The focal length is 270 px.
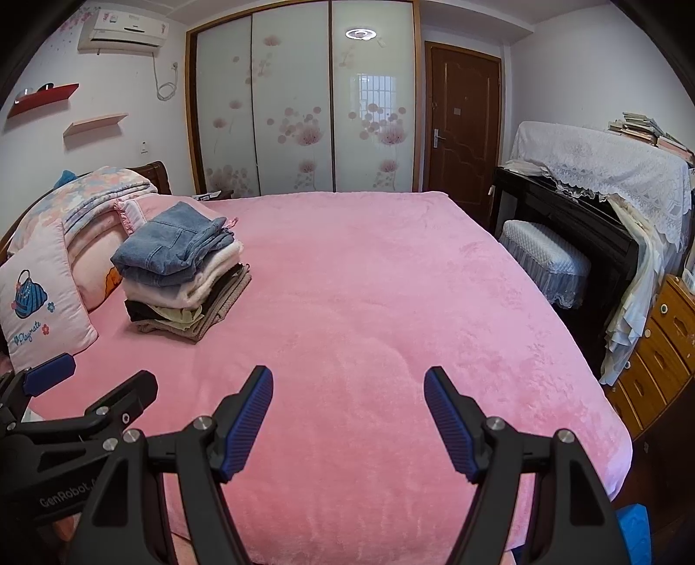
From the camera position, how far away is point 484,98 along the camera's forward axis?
2.01 meters

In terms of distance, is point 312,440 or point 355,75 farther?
point 355,75

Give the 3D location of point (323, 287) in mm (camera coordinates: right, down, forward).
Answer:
(-64, -29, 696)

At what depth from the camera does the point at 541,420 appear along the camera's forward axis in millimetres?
335

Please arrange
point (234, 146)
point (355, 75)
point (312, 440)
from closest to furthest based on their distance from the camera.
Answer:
point (312, 440), point (355, 75), point (234, 146)

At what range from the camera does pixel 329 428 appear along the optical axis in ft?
1.22

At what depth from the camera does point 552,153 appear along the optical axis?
1.13 metres

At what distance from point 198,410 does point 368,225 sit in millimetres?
916

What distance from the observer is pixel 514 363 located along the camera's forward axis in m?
0.45

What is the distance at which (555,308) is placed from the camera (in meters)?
1.17

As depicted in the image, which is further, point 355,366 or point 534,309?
point 534,309

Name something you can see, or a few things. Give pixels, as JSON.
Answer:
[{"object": "wooden drawer chest", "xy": [656, 352]}]

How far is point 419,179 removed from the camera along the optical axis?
210.8 cm

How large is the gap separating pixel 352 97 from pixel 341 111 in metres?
0.16

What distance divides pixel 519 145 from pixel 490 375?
200.5 cm

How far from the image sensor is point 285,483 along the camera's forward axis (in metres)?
0.29

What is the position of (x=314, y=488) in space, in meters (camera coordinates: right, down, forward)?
(-0.045, 0.256, 0.289)

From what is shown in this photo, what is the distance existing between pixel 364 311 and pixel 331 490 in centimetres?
39.2
